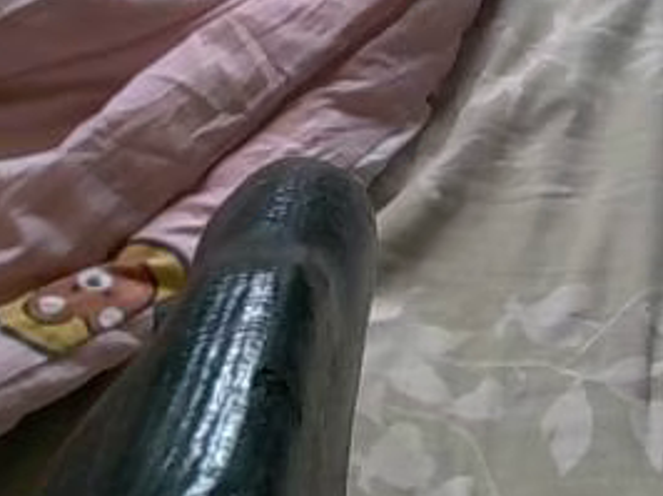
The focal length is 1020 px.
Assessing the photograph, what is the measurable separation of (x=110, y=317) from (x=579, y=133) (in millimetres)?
231

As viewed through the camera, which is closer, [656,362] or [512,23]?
[656,362]

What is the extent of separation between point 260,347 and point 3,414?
0.357 meters

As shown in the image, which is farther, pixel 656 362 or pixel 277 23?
pixel 277 23

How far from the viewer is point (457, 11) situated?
515mm

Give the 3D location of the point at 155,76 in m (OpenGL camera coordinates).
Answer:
(-0.077, 0.077, -0.458)

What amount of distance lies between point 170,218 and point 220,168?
3.2 cm

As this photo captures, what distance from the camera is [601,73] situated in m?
0.501

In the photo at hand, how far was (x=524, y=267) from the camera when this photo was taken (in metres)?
0.442

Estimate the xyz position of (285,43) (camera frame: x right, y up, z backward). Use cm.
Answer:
(-2.2, 9.5, -47.1)

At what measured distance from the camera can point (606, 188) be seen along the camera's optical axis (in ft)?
1.512

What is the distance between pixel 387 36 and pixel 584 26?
0.368ft

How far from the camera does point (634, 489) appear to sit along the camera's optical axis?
0.374 metres

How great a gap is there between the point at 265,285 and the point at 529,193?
1.328 feet

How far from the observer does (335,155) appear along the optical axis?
1.519ft

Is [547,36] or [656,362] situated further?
[547,36]

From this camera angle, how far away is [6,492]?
16.35 inches

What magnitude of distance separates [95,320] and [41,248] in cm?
3.9

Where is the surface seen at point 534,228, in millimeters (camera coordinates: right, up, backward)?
(92, 9, -454)

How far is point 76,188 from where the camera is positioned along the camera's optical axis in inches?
17.15

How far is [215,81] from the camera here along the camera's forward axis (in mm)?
460
